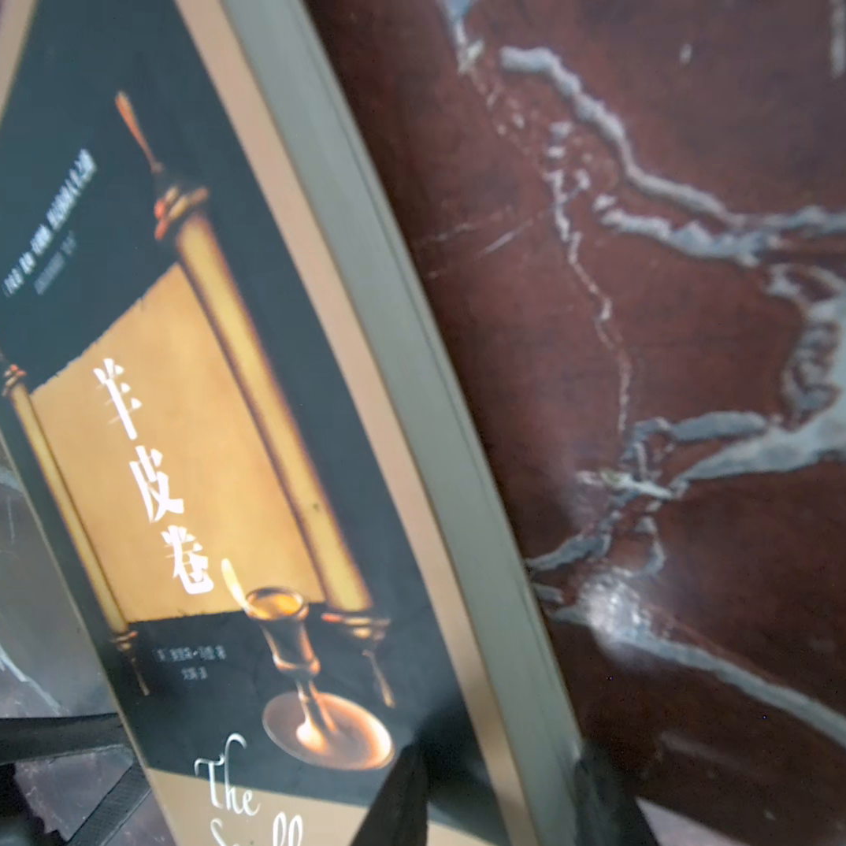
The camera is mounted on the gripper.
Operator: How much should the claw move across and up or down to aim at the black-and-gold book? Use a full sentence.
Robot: The planar move that aligns the end effector with the black-and-gold book is 5.4 cm to the left and 7.6 cm up.
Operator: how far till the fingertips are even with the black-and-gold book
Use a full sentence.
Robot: Measured along the approach axis, the fingertips are short of the black-and-gold book by 2.9 cm.
